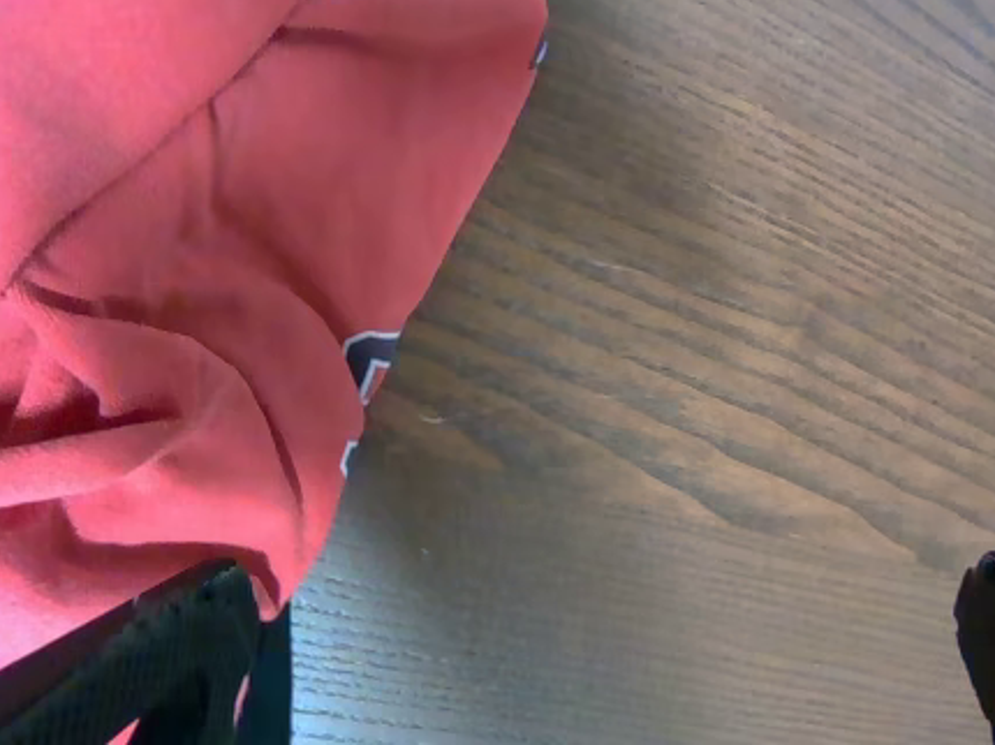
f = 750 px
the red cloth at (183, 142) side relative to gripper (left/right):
left
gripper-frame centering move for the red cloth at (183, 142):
left 0.090 m / up 0.038 m
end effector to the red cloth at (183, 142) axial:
0.089 m
